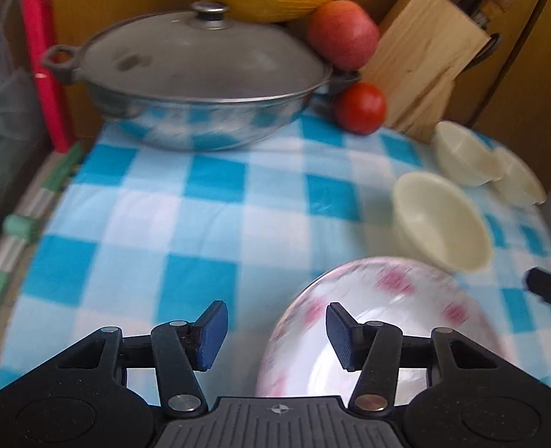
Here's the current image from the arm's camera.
- 3D dist the surface at x=140, y=4 to the wooden knife block located at x=425, y=64: 41.1 cm
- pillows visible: nope
- straight-line distance the apple located at x=344, y=33 to the surface at x=377, y=286: 25.2 cm
- line length the surface at x=236, y=405 to the floral plate located at x=411, y=307: 17.0 cm
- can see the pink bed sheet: nope
- lidded steel pan pixel: x=195, y=85
